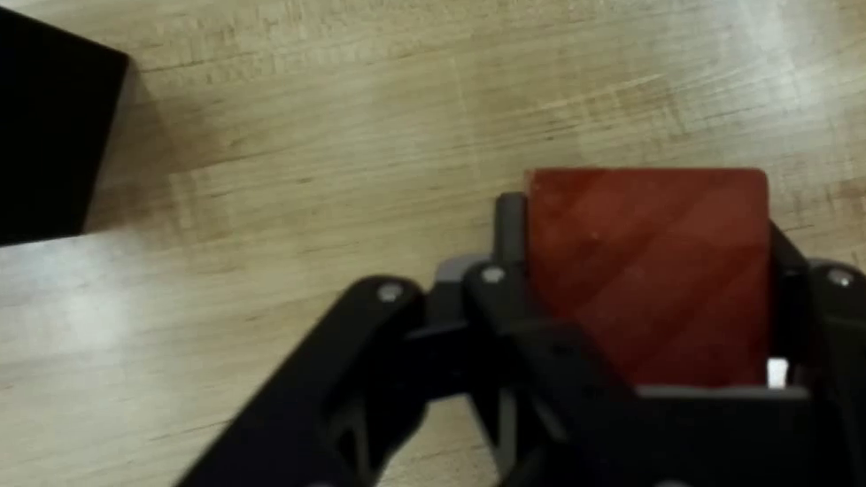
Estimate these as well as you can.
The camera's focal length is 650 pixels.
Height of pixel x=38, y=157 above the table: 3.6 cm
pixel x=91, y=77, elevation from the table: 1.9 cm
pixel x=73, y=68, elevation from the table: 2.9 cm
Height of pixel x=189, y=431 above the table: 0.0 cm
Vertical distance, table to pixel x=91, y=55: 2.2 cm
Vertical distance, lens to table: 23.7 cm
